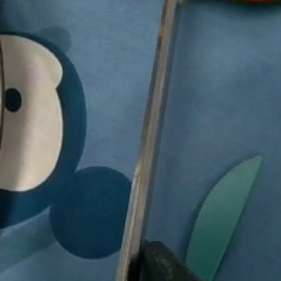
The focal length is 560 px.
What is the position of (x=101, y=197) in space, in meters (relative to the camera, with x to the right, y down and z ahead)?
(-0.015, 0.021, 0.209)

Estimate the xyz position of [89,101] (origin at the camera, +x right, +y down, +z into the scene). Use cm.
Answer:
(-1.9, -1.4, 21.0)

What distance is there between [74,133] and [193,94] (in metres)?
0.047

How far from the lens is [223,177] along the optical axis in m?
0.214

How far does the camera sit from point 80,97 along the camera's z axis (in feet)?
0.689

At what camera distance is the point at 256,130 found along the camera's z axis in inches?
8.52

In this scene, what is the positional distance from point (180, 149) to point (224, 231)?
1.38 inches

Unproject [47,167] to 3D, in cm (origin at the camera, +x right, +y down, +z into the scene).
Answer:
(-3.5, 1.0, 20.7)

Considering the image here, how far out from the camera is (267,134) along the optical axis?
0.217 metres

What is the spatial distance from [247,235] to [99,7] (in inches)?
4.00

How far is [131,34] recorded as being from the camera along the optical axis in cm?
21.4

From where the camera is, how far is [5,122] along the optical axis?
206 mm

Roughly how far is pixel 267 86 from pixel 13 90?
9.5cm

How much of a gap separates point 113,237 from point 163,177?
1.15 inches

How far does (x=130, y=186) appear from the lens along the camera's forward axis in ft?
0.691

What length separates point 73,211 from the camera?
0.208 m

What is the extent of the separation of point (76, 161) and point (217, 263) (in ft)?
0.214

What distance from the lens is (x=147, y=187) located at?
211mm
